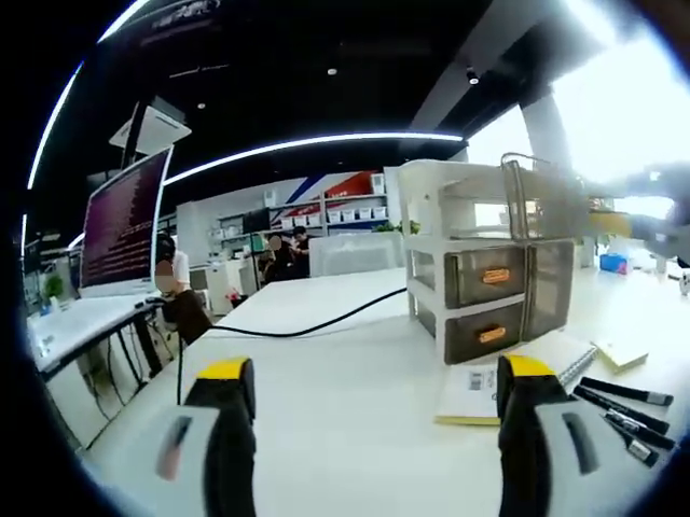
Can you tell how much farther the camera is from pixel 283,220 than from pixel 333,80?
2.86 m
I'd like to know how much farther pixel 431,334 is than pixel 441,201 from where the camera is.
0.12 m
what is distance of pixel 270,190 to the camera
4.69 m
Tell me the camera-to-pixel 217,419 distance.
0.05 m
